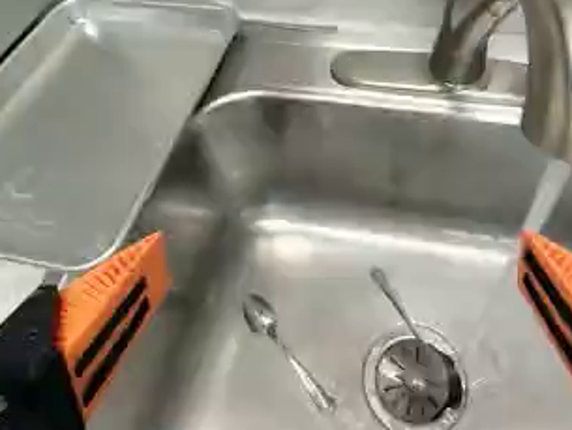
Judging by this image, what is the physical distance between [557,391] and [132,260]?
0.498 metres

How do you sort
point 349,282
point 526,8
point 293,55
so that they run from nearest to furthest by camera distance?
1. point 526,8
2. point 293,55
3. point 349,282

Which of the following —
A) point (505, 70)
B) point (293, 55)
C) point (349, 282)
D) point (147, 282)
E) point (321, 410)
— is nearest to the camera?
point (147, 282)

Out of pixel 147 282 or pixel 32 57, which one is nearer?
pixel 147 282

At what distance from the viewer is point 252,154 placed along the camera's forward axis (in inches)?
20.78

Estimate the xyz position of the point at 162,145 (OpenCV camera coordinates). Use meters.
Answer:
(-0.118, -0.068, 0.442)

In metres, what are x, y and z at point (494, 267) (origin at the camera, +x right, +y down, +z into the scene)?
(0.255, 0.065, 0.538)

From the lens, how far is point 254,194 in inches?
22.60

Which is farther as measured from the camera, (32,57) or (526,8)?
(32,57)

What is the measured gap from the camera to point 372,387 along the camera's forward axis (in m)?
0.524

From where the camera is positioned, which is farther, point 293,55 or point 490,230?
point 490,230

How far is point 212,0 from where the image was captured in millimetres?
519

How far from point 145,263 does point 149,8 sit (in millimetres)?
451

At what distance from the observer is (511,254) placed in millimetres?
531

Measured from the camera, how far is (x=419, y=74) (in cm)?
43.4

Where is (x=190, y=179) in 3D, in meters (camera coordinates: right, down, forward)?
(-0.094, -0.037, 0.459)

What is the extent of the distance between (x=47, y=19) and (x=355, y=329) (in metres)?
0.515

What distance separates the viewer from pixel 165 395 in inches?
20.23

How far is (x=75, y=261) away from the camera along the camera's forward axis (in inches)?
15.13

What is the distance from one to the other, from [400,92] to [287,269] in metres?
0.269

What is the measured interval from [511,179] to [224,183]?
0.320 meters

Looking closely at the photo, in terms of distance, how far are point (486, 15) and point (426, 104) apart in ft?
0.428

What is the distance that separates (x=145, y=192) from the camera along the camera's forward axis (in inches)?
15.66
